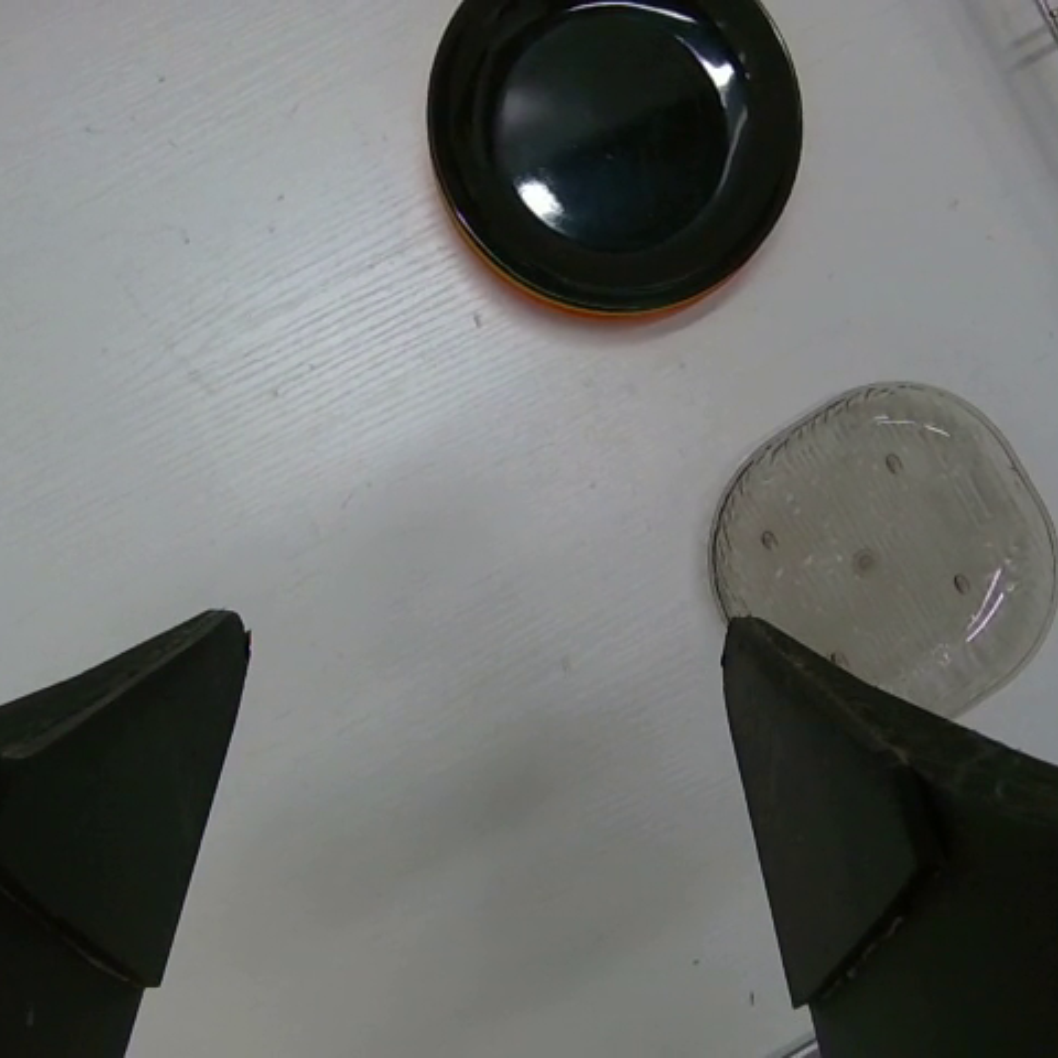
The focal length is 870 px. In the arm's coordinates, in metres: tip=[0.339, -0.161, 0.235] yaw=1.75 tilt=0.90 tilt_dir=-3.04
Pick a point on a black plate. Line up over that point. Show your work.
Black plate: at (618, 137)
Where the gripper would land: (455, 581)
Gap right in the picture ≈ 0.067 m
Gap up in the picture ≈ 0.182 m
Picture right, in the arm's axes = (cos(yaw), sin(yaw)) = (cos(1.75), sin(1.75)) = (-0.178, 0.984)
Picture up, in the arm's axes = (-sin(yaw), cos(yaw)) = (-0.984, -0.178)
Move = gap right · picture right + gap up · picture up = 0.067 · (-0.178, 0.984) + 0.182 · (-0.984, -0.178) = (-0.191, 0.034) m
Target = tip + move = (0.339, -0.161) + (-0.191, 0.034) = (0.148, -0.127) m
Length of the move = √((-0.191)² + 0.034²) = 0.194 m
Lined up to begin with (within 0.02 m)? 0.194 ≥ 0.02, so no
